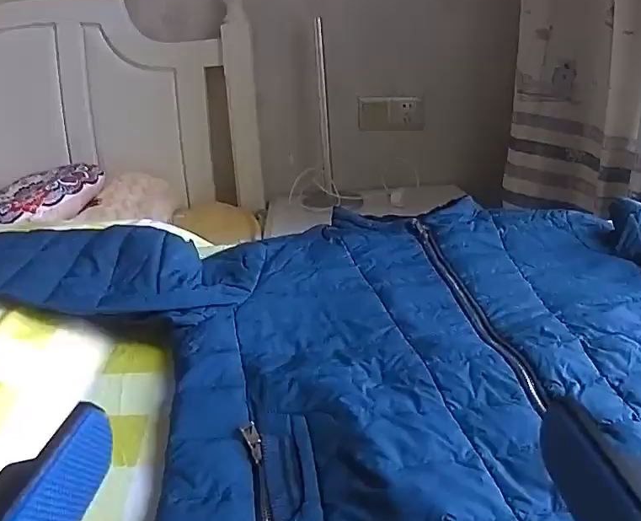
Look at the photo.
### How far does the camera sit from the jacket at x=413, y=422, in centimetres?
around 32.2 cm

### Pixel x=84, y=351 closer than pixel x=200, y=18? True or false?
true

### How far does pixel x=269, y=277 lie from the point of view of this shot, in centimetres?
around 53.9 cm

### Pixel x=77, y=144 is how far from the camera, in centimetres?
around 120.9 cm

